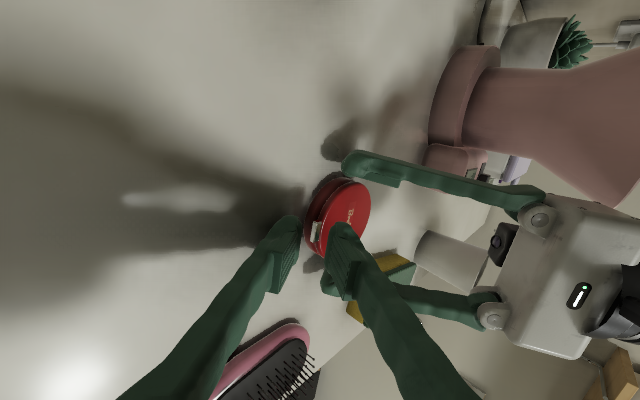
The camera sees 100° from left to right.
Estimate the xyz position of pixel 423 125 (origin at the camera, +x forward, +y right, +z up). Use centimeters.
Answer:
(29.8, 11.4, 8.2)

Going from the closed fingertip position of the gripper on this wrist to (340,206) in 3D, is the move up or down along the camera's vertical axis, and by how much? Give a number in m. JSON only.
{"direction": "up", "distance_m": 0.022}

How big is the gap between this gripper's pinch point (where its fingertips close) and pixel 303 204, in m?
0.03

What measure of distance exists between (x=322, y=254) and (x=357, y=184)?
0.192ft

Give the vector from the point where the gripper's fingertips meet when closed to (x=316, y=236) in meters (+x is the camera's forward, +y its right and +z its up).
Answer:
(0.014, 0.002, 0.001)

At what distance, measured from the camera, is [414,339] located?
0.10m

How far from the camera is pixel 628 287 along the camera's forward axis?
0.15m

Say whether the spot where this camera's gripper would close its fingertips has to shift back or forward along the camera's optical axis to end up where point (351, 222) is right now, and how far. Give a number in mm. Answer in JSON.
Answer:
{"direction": "forward", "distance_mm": 40}

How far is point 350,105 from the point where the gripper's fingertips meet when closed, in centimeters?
10.1

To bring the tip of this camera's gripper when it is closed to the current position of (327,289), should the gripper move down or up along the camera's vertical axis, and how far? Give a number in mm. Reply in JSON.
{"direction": "down", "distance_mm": 41}

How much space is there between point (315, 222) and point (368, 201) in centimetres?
6.1

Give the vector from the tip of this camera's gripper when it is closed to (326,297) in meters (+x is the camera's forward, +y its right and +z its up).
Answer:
(0.090, 0.011, -0.069)

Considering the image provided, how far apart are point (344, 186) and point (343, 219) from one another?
0.03m

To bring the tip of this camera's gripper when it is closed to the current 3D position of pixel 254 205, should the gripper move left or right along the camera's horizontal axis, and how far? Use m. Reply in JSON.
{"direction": "left", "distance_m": 0.035}

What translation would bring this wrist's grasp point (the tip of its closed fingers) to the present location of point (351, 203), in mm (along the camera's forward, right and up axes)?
(31, 28, 24)

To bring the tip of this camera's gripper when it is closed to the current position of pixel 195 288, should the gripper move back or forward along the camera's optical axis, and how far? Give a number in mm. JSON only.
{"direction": "back", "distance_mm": 25}

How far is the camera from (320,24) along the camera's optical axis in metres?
0.15

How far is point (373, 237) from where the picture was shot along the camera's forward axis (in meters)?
0.30

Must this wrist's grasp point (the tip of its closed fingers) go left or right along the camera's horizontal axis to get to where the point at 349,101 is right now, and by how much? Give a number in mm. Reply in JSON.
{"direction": "right", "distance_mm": 25}

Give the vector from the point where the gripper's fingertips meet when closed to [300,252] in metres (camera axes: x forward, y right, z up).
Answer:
(0.035, -0.011, -0.014)
